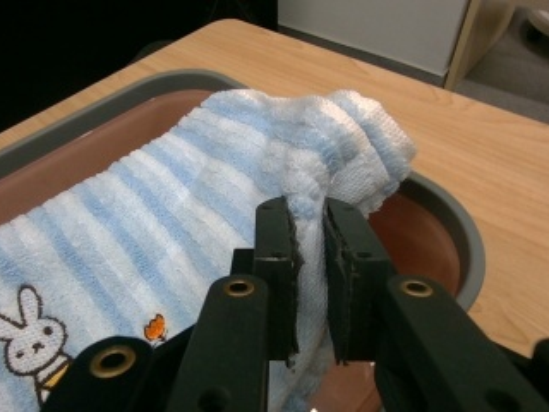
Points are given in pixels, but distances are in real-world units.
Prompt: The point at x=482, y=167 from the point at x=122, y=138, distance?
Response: approx 24.6 cm

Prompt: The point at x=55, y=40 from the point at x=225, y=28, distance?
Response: approx 101.8 cm

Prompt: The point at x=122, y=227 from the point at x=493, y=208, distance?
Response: approx 22.8 cm

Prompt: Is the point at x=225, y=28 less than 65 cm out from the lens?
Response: Yep.

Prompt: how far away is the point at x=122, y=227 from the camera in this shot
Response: Depth: 14.1 cm.

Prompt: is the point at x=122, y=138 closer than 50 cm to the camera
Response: Yep.

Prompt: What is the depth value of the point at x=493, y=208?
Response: The camera is 24.6 cm from the point at x=493, y=208.

